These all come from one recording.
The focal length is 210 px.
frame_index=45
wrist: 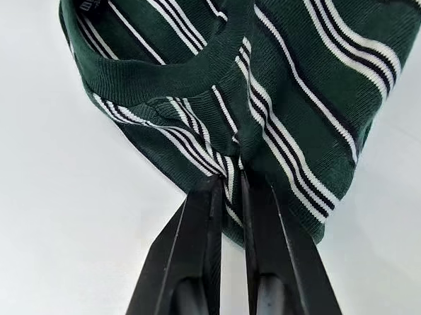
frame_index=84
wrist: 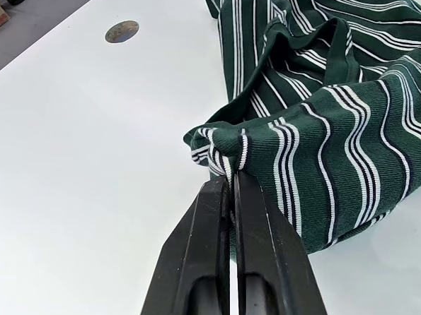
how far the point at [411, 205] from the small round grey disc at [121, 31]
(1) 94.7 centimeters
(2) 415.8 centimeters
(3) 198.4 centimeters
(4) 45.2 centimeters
4
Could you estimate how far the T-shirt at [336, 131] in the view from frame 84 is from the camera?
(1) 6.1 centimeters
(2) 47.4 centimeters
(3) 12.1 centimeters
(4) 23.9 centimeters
3
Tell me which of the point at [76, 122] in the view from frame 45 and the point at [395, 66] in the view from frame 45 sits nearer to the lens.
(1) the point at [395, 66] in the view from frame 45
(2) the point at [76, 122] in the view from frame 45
1
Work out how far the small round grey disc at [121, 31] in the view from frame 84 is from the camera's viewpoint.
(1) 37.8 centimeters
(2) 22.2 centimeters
1
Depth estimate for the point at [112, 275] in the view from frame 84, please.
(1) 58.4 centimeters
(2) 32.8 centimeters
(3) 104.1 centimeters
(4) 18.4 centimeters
4
